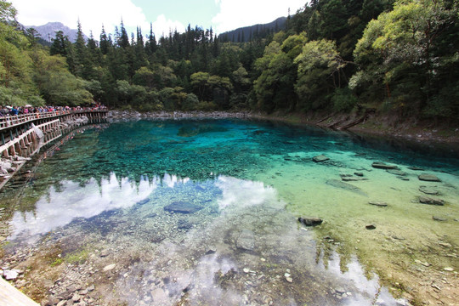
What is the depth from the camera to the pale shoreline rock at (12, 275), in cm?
431.2
